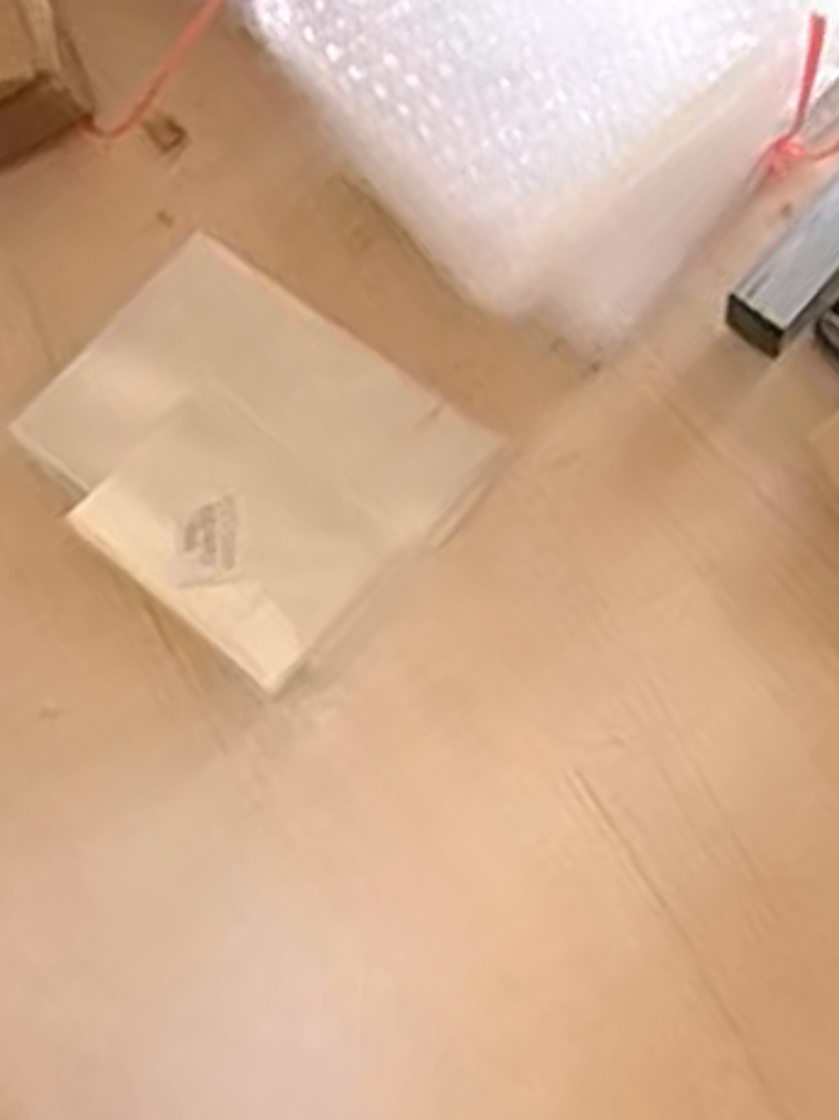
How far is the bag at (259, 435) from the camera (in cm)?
62.7
